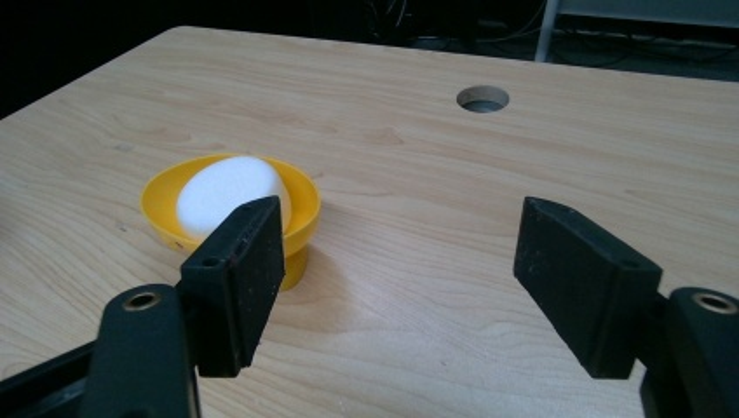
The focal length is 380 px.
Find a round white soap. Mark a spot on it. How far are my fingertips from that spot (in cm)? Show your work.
Where the fingertips would meet: at (398, 230), depth: about 11.2 cm
Round white soap: at (239, 178), depth: about 22.9 cm
Forward = object depth - fingertip depth = 22.9 - 11.2 = 11.7 cm
Right of the fingertips: about -8.7 cm
Down from the fingertips: about -2.5 cm
Total distance = sqrt(forward^2 + right^2 + down^2) = sqrt(11.7^2 + (-8.7)^2 + (-2.5)^2) = 14.8 cm
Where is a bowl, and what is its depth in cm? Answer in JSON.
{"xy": [161, 194], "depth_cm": 25.3}
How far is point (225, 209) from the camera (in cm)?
21.3
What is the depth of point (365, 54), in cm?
46.6
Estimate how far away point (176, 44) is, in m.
0.57
